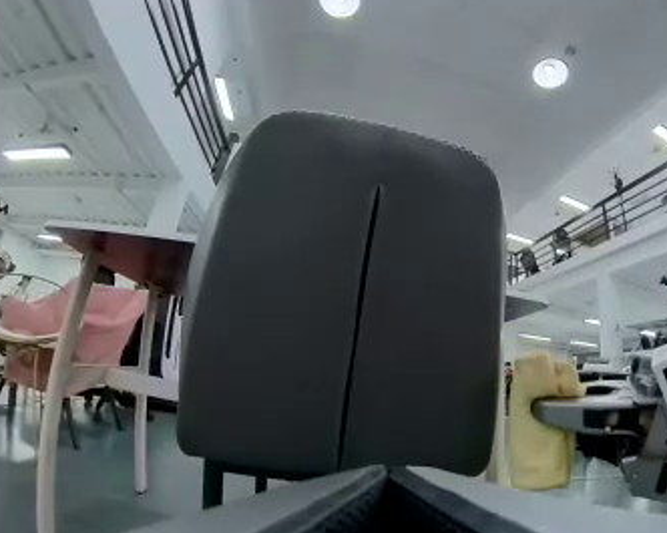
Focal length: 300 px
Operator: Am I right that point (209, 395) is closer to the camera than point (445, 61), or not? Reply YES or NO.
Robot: YES
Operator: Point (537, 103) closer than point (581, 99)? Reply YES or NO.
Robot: NO
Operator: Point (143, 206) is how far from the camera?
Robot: ~4.21 m
